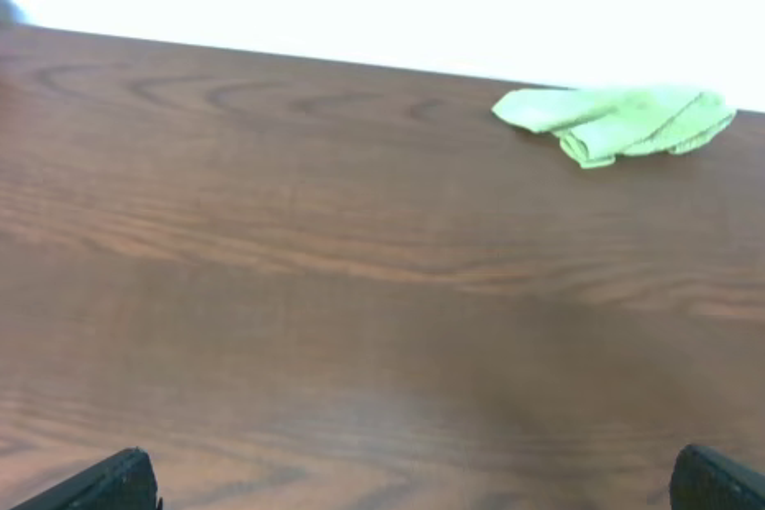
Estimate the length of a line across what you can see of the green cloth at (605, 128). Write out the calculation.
True size ~ 23.0 cm
Edges: (531, 130), (726, 125)
Size in the image = sqrt((726 - 531)**2 + (130 - 125)**2) = 195 px
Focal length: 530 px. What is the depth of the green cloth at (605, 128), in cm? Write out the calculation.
Distance = focal length * true size / size in the image = 530 * 23.0 / 195 = 62.5 cm
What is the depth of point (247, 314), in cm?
46.2
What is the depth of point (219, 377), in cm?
42.7
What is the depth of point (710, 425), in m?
0.439
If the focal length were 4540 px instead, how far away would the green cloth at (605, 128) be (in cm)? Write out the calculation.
Distance = focal length * true size / size in the image = 4540 * 23.0 / 195 = 535.5 cm
